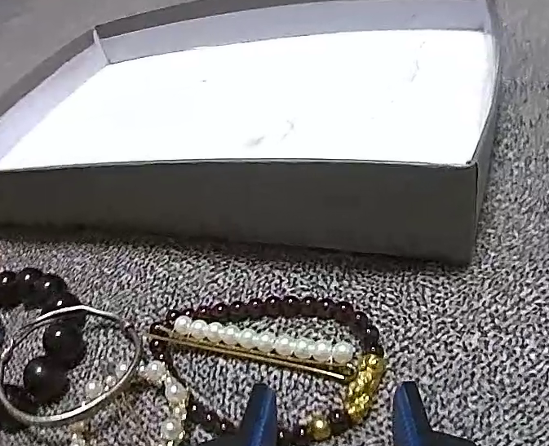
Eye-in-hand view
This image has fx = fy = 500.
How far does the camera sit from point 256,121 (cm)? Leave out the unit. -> 24.0
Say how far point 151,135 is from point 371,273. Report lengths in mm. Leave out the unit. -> 158
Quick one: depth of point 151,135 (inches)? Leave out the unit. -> 10.3
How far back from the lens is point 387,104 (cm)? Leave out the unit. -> 22.3
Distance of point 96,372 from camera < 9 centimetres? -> No
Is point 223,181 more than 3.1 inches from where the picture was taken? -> Yes
